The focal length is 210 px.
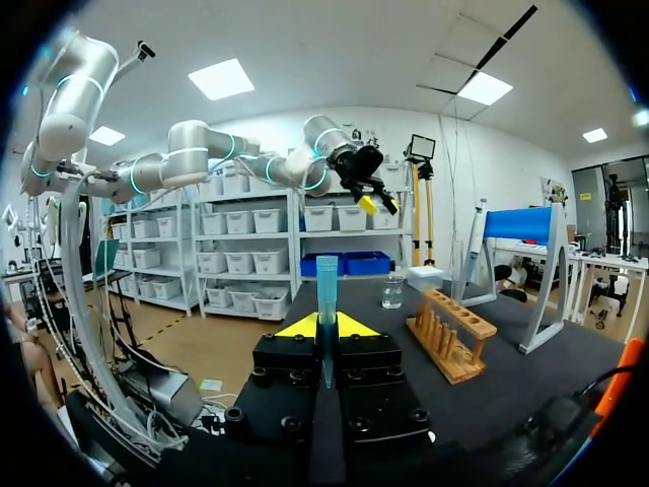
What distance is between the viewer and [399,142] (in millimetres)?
2506

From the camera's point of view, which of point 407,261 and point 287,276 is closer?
point 287,276

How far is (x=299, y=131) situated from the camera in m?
2.536

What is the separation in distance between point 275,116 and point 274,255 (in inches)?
75.18

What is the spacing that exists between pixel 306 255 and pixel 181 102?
8.575 feet

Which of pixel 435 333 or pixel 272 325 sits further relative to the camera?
pixel 272 325

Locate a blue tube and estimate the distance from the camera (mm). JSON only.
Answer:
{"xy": [327, 276], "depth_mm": 117}

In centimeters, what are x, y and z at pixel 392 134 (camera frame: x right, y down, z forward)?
(84.6, -135.2, 250.7)

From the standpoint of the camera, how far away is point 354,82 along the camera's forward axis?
1992 mm

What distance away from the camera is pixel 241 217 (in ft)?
6.873

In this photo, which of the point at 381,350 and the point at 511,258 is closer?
the point at 381,350

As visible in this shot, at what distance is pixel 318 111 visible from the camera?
2527mm

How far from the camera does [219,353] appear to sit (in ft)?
4.648

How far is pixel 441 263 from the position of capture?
2512 millimetres

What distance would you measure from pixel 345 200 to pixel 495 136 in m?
2.879

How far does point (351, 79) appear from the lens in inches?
76.18

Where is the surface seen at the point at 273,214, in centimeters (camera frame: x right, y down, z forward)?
(-55.1, -22.3, 207.2)

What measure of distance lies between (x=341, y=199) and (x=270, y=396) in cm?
242.3
